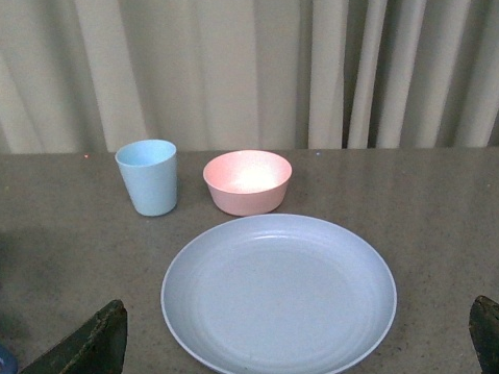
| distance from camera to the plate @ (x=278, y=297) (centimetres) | 42 |
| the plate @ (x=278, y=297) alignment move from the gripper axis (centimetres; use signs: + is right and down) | (1, 21) |
